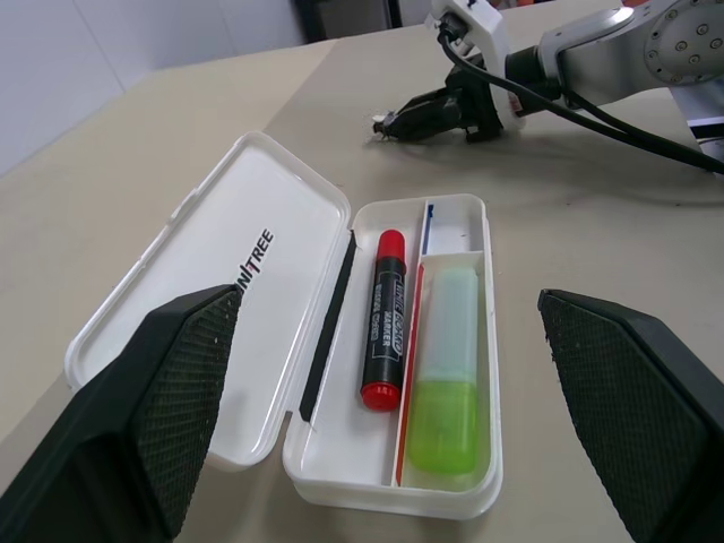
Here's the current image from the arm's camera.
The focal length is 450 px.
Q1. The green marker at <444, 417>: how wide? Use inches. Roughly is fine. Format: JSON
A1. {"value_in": 1}

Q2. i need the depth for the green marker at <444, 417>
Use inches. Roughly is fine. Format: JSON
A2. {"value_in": 8}

